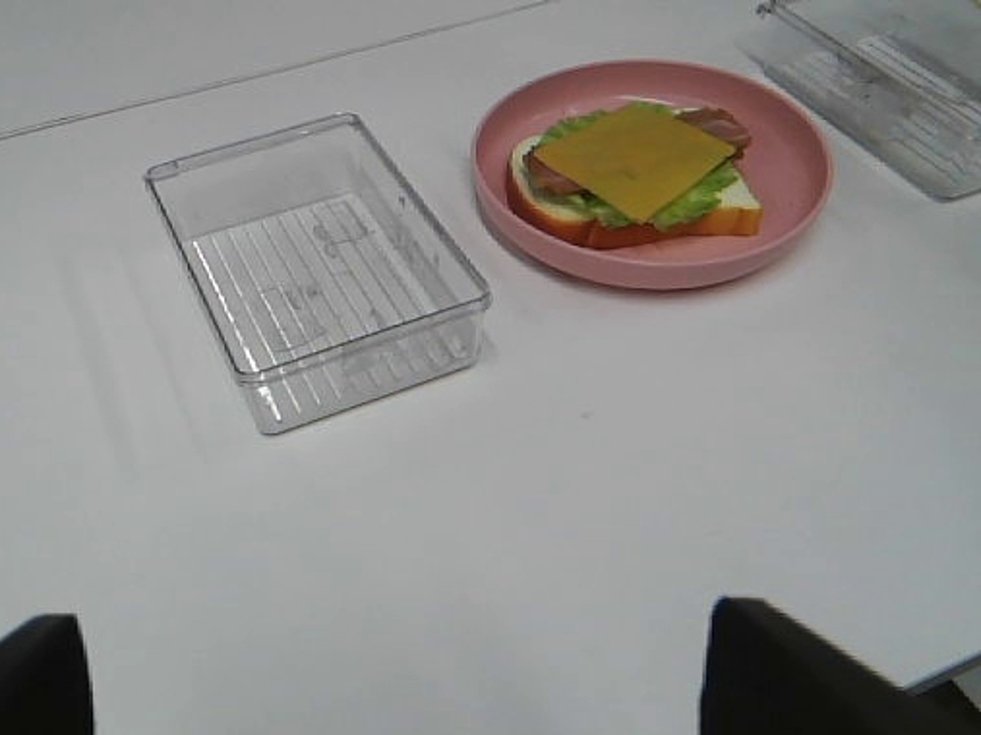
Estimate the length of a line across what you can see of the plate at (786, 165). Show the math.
Actual size ~ 20.4 cm
Edge pixels: (475, 175), (831, 175)
Size in pixels = 831 - 475 = 356 px
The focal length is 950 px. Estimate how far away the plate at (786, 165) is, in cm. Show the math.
Distance from the camera = focal length * actual size / size in pixels = 950 * 20.4 / 356 = 54.4 cm
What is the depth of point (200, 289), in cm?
47.7
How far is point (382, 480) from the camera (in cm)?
45.4
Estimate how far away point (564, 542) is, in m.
0.43
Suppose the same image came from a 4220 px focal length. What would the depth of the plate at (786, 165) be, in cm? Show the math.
Distance from the camera = focal length * actual size / size in pixels = 4220 * 20.4 / 356 = 241.8 cm
